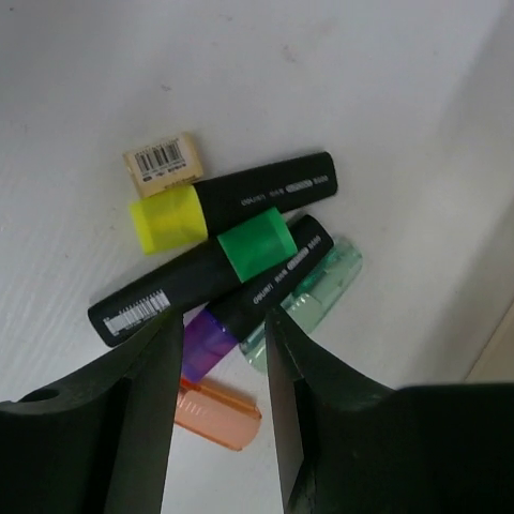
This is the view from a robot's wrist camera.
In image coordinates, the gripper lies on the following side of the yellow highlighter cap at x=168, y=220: right.
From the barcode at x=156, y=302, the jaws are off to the right as seen in the photo.
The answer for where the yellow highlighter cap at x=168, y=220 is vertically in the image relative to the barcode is up.
